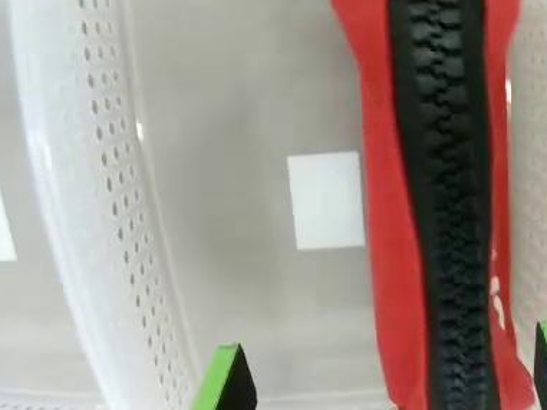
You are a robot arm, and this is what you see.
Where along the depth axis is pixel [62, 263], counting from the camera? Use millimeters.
209 millimeters.
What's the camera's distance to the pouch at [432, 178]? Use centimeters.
14.7 centimeters.
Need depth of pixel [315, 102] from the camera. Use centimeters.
24.6 centimeters.
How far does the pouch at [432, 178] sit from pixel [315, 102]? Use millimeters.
110 millimeters.
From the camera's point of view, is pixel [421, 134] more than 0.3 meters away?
No.
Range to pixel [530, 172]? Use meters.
0.219 meters.
